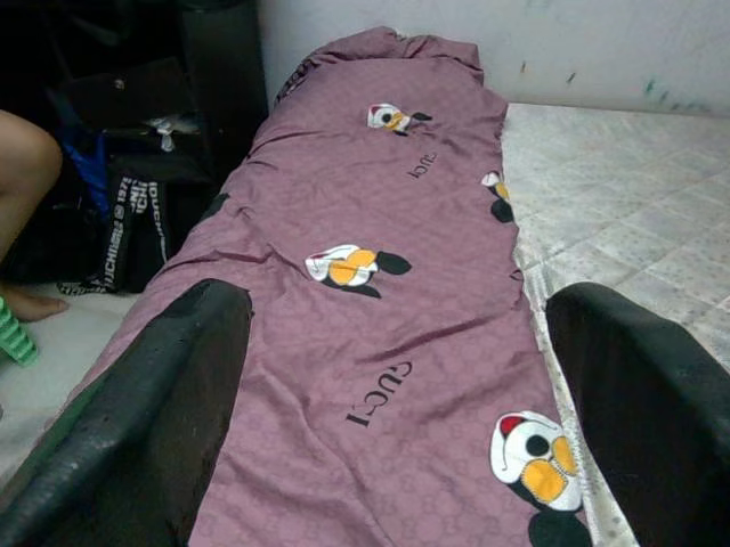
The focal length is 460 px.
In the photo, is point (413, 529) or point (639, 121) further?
point (639, 121)

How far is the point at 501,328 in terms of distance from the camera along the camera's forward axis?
535mm

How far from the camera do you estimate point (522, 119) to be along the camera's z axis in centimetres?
111.6

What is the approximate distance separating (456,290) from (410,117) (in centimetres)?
53.9

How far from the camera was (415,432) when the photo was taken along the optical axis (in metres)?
0.439

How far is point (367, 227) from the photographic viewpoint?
2.323ft

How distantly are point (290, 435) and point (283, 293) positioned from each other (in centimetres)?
20.8

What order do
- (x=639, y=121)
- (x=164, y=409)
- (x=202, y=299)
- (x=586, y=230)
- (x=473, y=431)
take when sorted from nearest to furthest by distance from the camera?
(x=164, y=409) → (x=202, y=299) → (x=473, y=431) → (x=586, y=230) → (x=639, y=121)

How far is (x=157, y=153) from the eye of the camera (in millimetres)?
1079

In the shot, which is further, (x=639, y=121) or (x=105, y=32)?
(x=639, y=121)

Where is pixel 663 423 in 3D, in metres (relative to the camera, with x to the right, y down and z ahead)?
(0.042, 0.022, 0.066)

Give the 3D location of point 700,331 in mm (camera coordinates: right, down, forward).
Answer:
(419, 78, 585)

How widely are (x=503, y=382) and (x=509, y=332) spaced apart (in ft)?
0.228

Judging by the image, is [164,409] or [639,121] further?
[639,121]

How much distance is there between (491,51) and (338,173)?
24.17 inches

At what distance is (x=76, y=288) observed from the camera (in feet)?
4.048

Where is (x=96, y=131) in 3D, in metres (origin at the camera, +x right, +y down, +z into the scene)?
(-0.623, -0.317, 1.066)

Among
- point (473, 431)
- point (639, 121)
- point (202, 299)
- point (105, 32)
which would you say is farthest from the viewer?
point (639, 121)

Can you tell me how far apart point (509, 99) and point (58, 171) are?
1.066 meters

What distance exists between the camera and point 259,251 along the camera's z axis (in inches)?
25.91

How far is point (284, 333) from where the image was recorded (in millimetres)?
530

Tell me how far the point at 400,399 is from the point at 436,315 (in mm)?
124

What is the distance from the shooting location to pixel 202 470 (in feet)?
0.248
